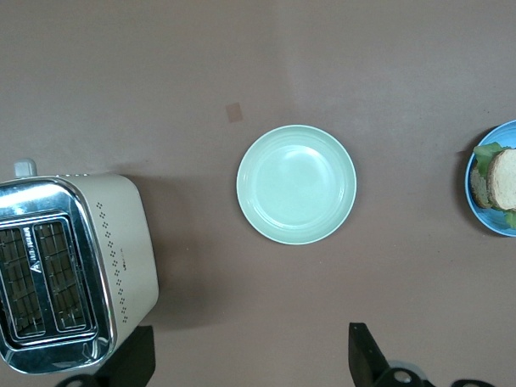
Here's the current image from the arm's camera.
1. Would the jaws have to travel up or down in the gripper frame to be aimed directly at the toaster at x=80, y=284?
down
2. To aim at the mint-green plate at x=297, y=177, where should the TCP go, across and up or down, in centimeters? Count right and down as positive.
[4.9, -7.7]
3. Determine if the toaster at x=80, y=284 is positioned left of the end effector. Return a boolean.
True
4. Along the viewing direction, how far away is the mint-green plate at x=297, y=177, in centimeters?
56.1
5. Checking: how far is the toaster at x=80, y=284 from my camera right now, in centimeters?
40.6
